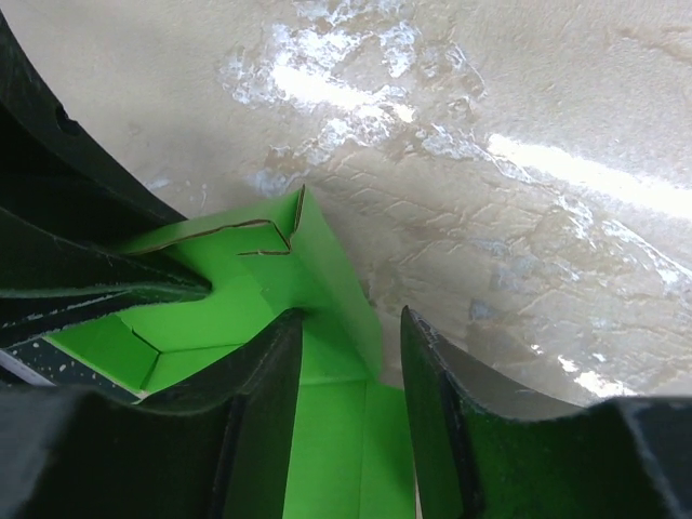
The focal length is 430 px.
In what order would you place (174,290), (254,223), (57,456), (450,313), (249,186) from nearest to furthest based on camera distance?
(57,456) < (254,223) < (174,290) < (450,313) < (249,186)

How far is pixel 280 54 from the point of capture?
7.53 inches

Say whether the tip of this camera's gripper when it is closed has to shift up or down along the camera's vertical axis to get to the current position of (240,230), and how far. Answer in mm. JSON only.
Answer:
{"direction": "up", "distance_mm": 28}

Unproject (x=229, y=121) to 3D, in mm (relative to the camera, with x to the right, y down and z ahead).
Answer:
(-60, -69, 203)

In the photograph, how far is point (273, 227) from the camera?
120 mm

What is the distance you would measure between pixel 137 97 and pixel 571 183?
0.694 feet

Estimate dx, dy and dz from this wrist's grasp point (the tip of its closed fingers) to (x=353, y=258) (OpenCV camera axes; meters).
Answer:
(0.001, -0.021, 0.041)

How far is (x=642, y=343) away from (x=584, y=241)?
4.3cm

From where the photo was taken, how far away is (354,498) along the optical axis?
14.8 centimetres

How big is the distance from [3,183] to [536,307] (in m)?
0.181

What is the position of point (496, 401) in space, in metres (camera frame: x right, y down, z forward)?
(0.023, 0.022, 0.068)

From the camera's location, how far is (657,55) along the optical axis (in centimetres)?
14.5

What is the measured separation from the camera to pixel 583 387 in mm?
164

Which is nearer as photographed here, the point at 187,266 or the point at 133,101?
the point at 187,266

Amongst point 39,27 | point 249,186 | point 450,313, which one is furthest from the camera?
point 39,27

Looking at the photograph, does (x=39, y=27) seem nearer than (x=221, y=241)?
No

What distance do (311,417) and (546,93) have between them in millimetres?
155

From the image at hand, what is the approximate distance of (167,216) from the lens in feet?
0.514

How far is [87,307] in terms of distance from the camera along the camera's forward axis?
0.149m

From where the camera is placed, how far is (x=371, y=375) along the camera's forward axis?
16.9 cm

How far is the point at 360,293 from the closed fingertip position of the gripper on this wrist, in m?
0.018

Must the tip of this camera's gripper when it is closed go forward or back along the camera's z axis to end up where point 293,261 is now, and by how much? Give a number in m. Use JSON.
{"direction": "back", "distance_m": 0.023}

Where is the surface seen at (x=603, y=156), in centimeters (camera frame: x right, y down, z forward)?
(9.1, -4.0, 15.4)

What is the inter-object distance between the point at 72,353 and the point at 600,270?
217 mm

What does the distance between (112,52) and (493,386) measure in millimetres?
250

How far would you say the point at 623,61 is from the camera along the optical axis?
0.149 metres
